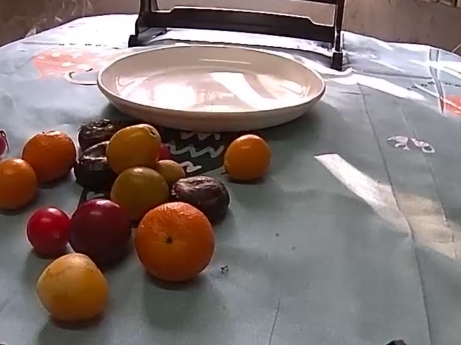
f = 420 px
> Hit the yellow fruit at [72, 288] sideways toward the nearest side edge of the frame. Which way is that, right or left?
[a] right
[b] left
[b] left
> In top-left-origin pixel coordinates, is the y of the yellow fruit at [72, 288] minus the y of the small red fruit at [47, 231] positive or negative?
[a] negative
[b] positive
[b] positive
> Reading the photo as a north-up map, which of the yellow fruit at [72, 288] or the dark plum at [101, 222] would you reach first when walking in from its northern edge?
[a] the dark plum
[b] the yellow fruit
[a] the dark plum
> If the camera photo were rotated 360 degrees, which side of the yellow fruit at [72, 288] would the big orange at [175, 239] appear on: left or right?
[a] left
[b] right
[b] right
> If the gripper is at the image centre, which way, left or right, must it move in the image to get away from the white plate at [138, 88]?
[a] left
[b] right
[b] right
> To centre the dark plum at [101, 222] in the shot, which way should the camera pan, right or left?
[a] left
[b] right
[a] left
